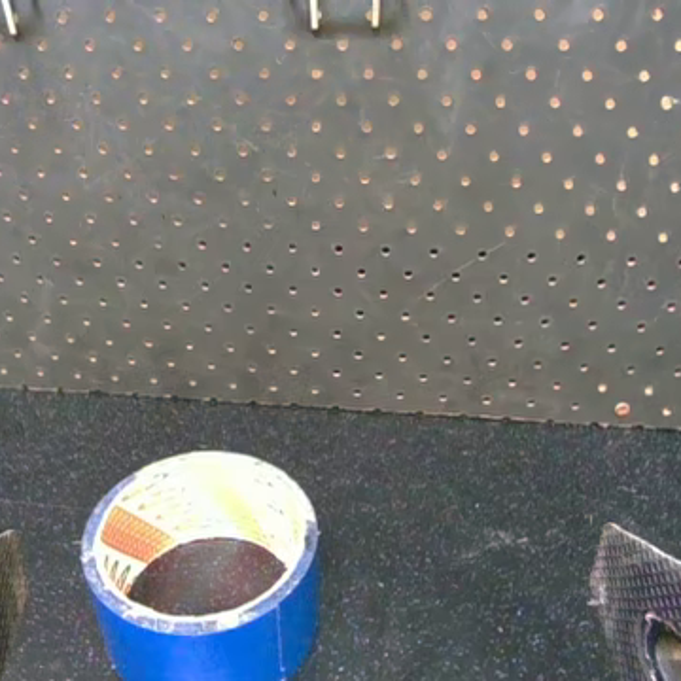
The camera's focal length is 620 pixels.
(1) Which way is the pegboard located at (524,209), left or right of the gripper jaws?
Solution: right
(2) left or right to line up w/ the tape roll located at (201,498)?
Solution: left
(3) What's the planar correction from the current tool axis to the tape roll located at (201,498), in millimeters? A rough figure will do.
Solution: left by 52 and down by 122
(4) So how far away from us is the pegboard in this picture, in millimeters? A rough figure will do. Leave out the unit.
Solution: 314
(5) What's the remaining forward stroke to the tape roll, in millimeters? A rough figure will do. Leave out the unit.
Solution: 142
